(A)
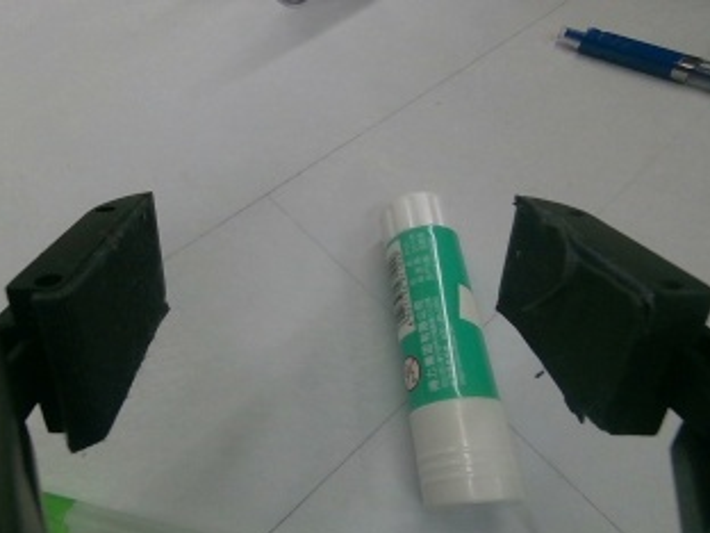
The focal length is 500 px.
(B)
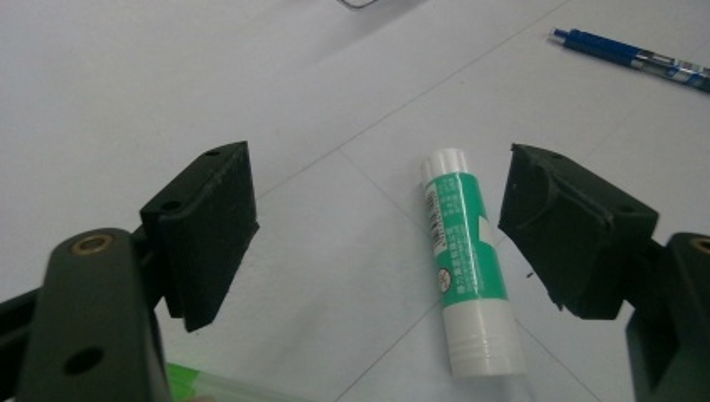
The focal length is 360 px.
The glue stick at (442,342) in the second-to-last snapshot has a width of 0.9 inches.
